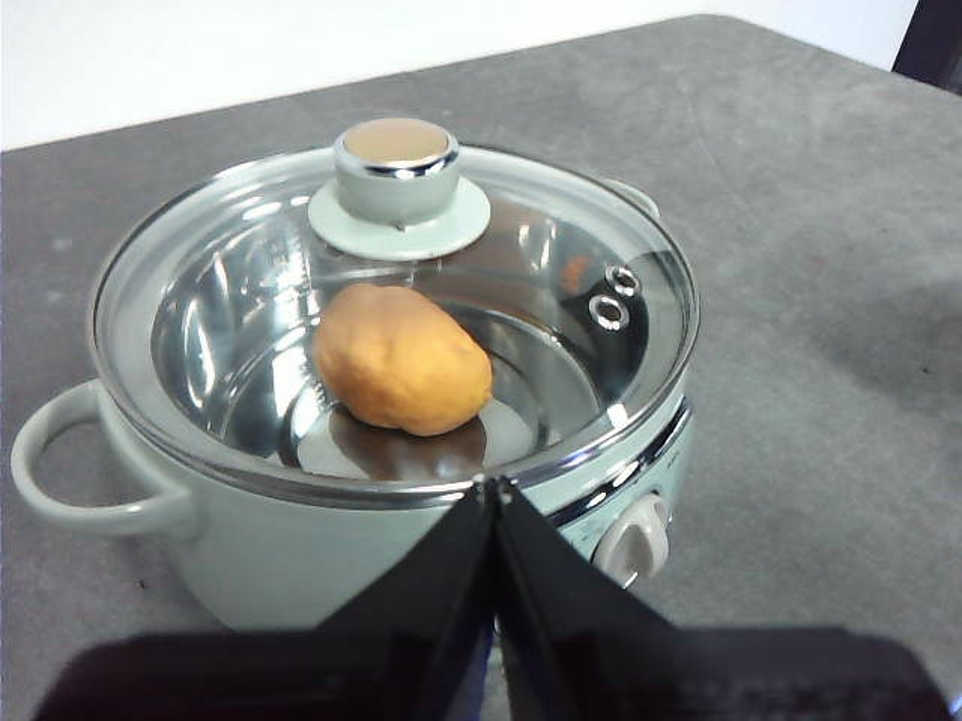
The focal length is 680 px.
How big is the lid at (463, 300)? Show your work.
True size ≈ 23.2 cm
Opposite edges: (97, 364), (684, 262)
Size in pixels = sqrt((684 - 97)^2 + (364 - 262)^2) = 596 px
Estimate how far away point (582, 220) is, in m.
0.344
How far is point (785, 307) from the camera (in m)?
0.509
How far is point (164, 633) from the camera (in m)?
0.311
